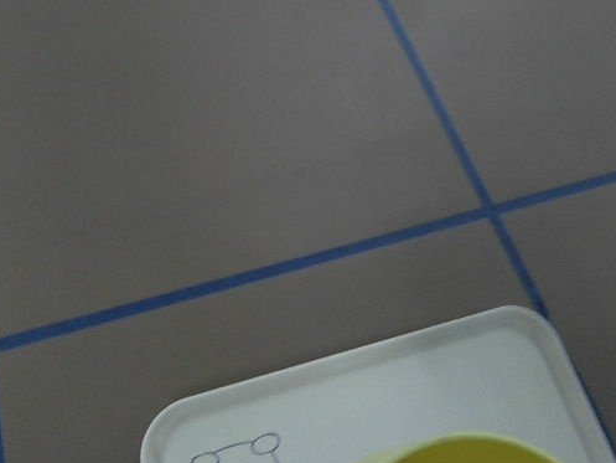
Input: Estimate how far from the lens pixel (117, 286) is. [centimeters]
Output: 41.7 centimeters.
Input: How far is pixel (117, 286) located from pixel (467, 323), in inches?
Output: 10.4 inches.
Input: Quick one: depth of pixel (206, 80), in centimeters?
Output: 51.9 centimeters.
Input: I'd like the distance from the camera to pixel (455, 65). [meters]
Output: 0.566 meters.
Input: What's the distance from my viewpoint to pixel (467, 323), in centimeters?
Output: 43.7 centimeters.
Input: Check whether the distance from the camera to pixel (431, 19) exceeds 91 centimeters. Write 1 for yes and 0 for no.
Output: 0
